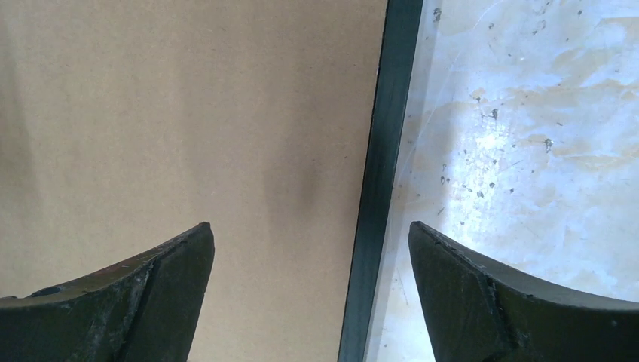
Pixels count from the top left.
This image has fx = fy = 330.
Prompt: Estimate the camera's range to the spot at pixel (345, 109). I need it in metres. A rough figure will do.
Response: Depth: 0.18 m.

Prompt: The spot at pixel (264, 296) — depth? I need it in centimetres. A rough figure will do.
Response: The camera is 22 cm from the spot at pixel (264, 296).

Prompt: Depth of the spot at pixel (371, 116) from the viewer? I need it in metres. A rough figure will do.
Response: The depth is 0.18 m.

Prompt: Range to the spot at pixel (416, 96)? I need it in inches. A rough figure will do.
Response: About 7 in.

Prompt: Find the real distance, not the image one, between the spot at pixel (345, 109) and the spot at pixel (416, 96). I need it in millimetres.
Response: Roughly 38 mm.

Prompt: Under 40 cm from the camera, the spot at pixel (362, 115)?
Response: yes

